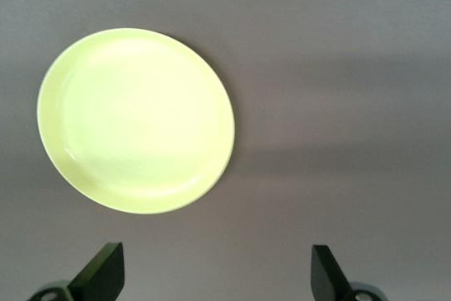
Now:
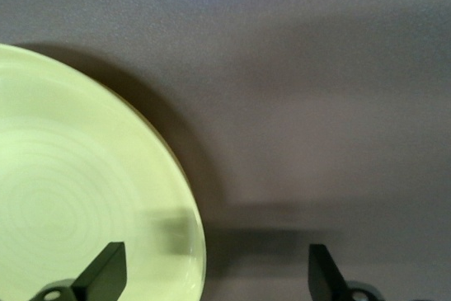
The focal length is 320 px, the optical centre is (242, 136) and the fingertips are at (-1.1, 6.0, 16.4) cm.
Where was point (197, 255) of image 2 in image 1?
[227, 152]
